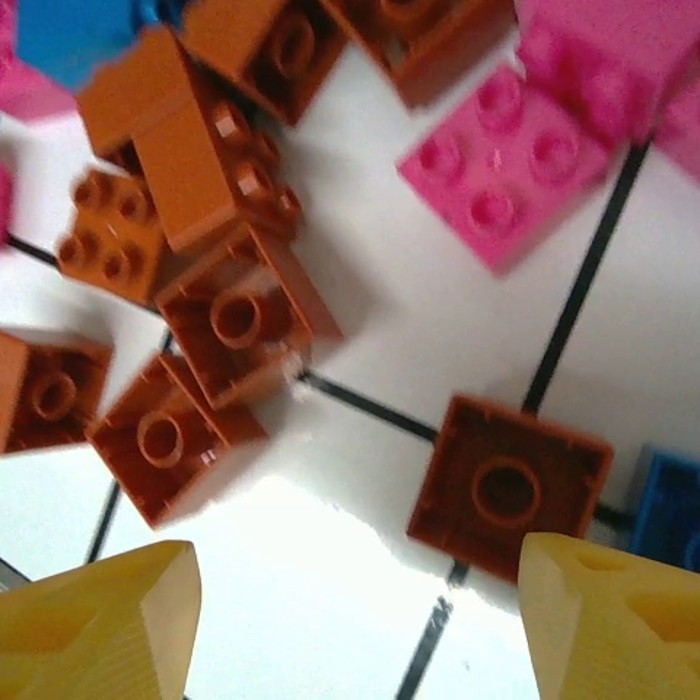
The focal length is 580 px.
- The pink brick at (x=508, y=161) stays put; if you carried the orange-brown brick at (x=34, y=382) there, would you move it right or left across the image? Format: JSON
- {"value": "right"}
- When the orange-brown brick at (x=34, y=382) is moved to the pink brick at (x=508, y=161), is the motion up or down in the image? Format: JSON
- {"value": "up"}
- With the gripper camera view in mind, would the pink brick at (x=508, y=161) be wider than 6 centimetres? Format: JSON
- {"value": false}
